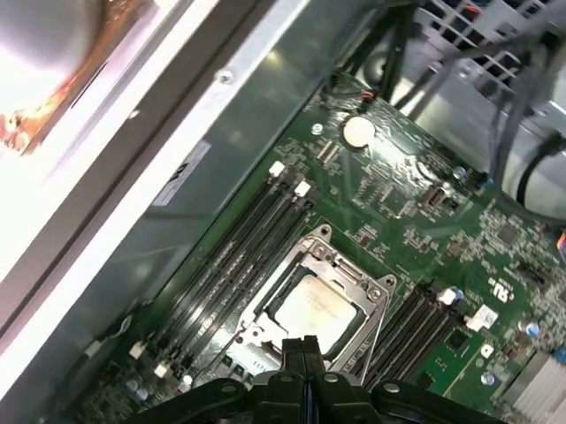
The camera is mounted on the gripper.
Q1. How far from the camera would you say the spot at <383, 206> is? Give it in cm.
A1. 23.8cm

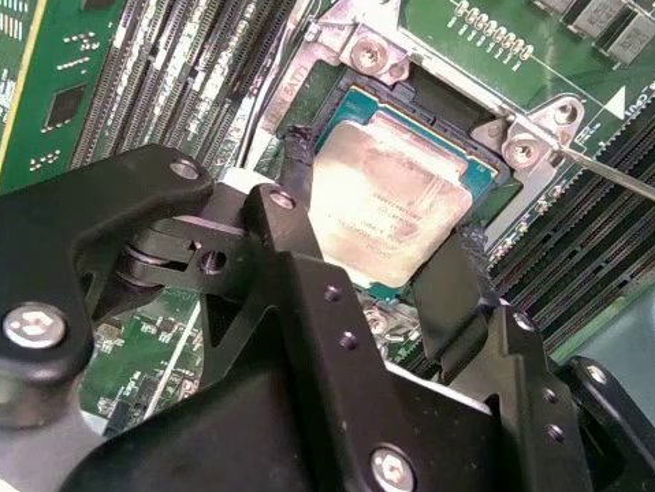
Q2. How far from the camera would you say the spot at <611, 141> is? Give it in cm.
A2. 14.1cm

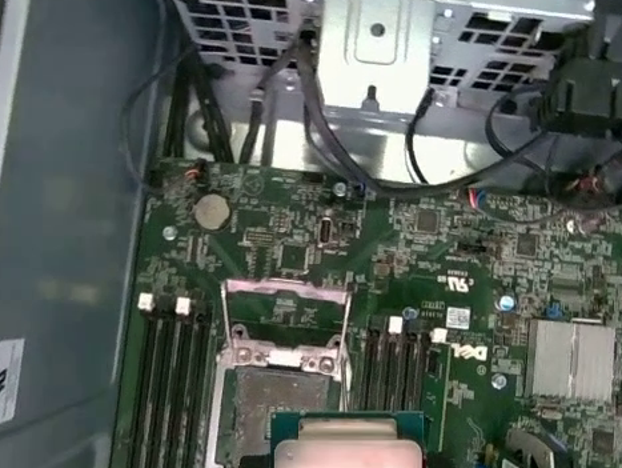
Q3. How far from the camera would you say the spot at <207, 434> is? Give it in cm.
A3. 28.8cm

